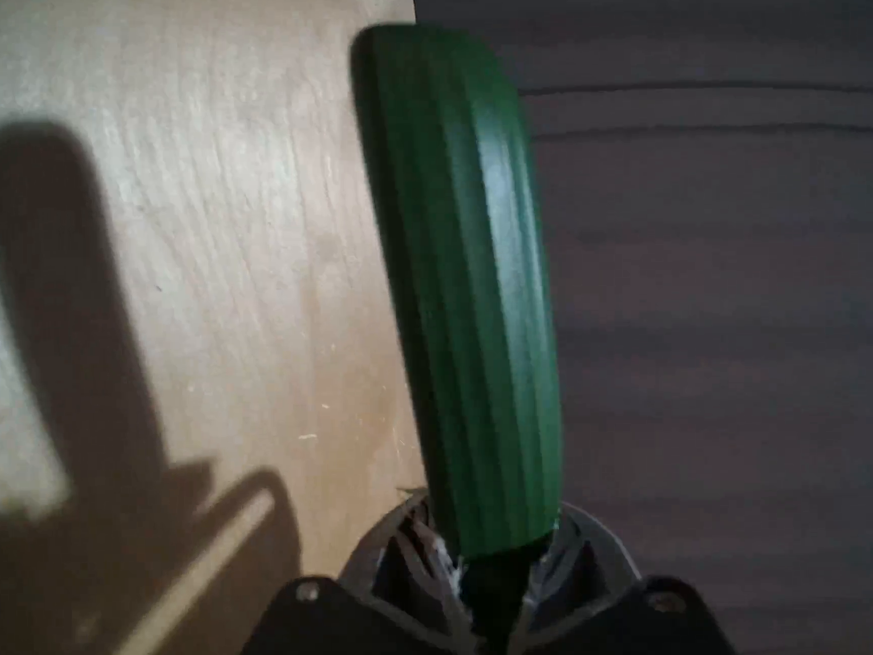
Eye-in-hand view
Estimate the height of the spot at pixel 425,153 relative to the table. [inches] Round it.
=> about 3 inches
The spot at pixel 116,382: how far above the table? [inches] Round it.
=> about 0 inches
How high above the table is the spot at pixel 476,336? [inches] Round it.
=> about 3 inches
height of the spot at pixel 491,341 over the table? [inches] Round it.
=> about 4 inches
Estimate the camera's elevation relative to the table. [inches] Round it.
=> about 4 inches
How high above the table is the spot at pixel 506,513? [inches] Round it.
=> about 4 inches
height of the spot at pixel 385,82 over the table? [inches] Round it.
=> about 3 inches
